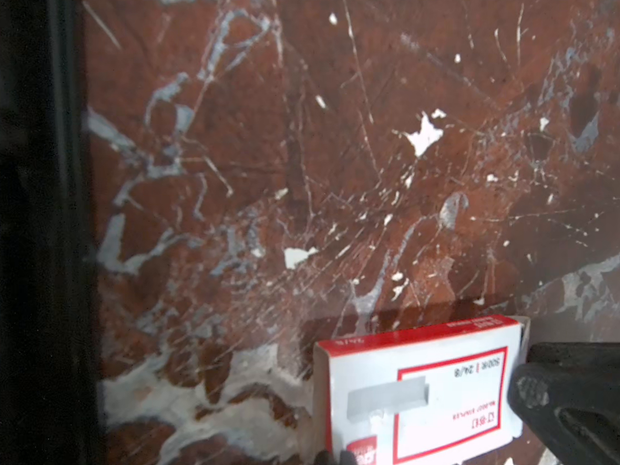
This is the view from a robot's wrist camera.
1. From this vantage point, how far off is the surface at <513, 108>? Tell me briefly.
0.121 m from the camera.
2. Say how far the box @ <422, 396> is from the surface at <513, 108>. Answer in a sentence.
It's about 0.091 m.
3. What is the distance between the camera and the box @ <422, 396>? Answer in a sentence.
It's roughly 0.100 m from the lens.
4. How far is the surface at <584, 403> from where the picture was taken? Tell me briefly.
0.097 m.
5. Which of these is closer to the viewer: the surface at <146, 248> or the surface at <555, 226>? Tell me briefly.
Should be the surface at <146, 248>.
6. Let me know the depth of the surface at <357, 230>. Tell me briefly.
About 0.102 m.
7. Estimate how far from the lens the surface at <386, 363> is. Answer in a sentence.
The camera is 0.094 m from the surface at <386, 363>.
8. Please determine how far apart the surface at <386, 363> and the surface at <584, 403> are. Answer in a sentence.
I get 0.059 m.
